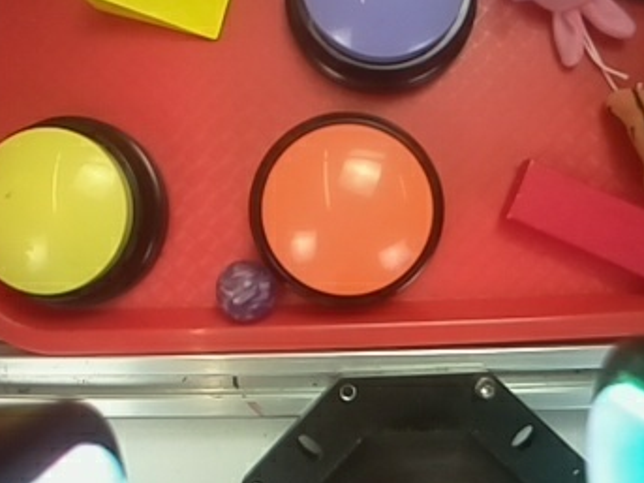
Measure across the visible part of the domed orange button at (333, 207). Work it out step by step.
Real size: about 8.2 cm
Endpoints: (250, 207), (442, 207)
Size in the image = 442 - 250 = 192 px
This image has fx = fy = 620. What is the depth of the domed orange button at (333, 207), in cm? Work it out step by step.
Distance = focal length * real size / size in the image = 620 * 8.2 / 192 = 26.5 cm
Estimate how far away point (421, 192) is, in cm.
26.1
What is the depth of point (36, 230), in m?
0.253
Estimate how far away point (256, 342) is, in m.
0.274
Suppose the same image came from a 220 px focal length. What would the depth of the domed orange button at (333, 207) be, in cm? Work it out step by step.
Distance = focal length * real size / size in the image = 220 * 8.2 / 192 = 9.4 cm
